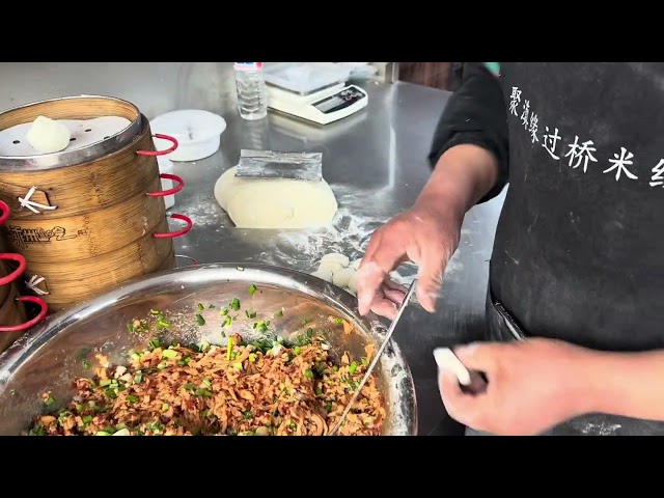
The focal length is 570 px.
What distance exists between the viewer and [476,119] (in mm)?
1170

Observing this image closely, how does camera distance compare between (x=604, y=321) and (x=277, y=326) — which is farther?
(x=277, y=326)

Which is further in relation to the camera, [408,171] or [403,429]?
[408,171]

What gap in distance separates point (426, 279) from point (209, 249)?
732mm

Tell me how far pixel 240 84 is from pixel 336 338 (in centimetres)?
140

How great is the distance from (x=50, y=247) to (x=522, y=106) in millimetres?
832

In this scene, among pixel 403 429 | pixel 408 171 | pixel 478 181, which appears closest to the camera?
pixel 403 429

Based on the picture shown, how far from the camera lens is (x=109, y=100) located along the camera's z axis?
1074mm

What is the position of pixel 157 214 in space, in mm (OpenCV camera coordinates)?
(-336, -67, 1095)

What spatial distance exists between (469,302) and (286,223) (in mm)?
541

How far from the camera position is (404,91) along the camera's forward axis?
241cm

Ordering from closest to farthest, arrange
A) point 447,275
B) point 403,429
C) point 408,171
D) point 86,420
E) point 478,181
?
point 403,429
point 86,420
point 478,181
point 447,275
point 408,171

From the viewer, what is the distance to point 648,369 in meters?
0.75

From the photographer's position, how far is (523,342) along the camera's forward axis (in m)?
0.78

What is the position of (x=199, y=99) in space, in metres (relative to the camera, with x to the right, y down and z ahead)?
(-0.51, -0.58, 2.19)

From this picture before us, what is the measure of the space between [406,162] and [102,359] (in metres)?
1.19

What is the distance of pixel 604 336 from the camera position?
0.94 metres

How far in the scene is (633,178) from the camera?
2.66ft

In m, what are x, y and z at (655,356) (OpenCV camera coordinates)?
(0.44, 0.15, 0.77)

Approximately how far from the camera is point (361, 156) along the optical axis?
194 cm

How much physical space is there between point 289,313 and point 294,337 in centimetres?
5

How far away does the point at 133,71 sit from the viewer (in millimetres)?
1914
